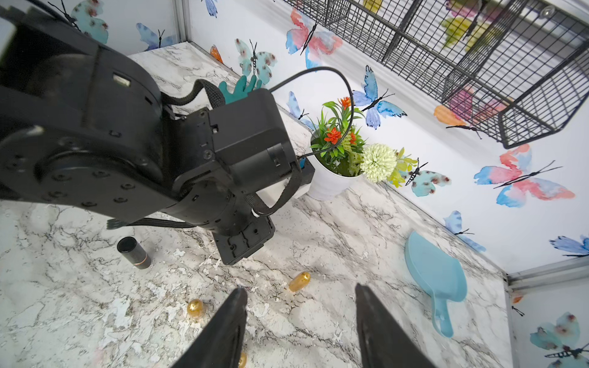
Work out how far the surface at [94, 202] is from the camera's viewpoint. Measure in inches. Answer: About 4.0in.
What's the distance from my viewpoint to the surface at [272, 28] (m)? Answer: About 0.534m.
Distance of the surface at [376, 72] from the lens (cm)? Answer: About 46.8cm.
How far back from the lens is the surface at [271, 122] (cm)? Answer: About 13.8cm.
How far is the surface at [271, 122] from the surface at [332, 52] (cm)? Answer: About 44.9cm.
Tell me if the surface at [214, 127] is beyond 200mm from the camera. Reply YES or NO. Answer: NO.
